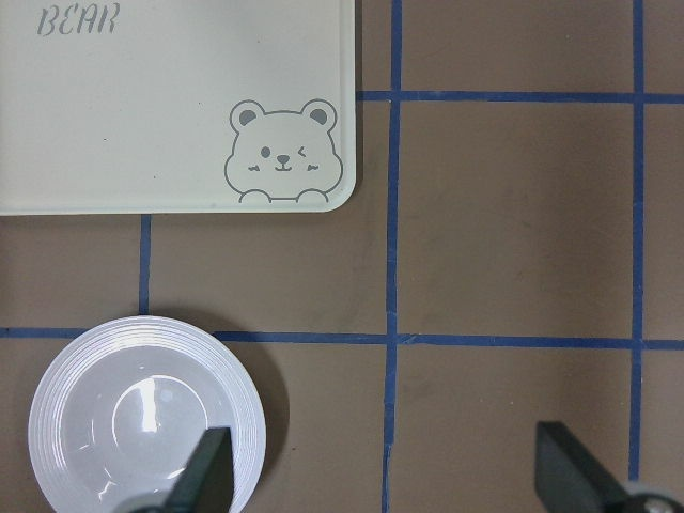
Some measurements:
Depth estimate for the tray near [160, 106], please.
(A) 31.9 centimeters (B) 49.2 centimeters
(B)
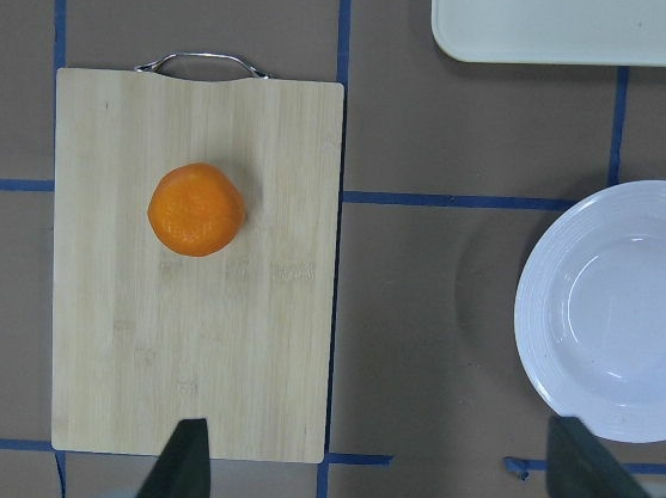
Depth estimate for the orange near [195, 209], please.
(A) 29.1 centimeters (B) 41.0 centimeters
(B)
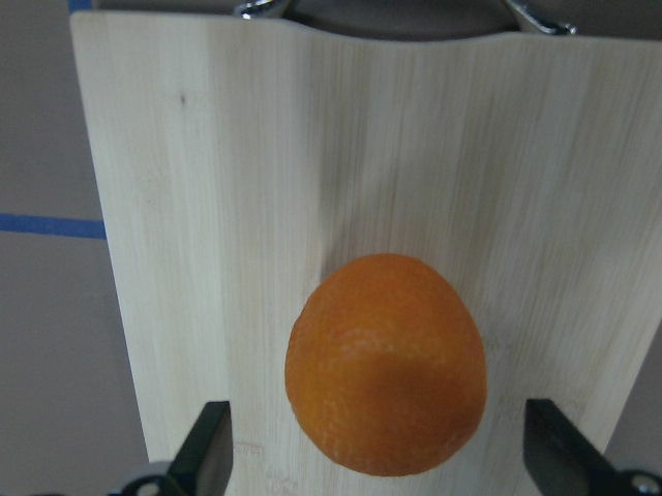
Depth estimate for the orange near [385, 361], please.
(A) 21.0 centimeters (B) 14.9 centimeters (C) 41.6 centimeters (D) 29.6 centimeters
(B)
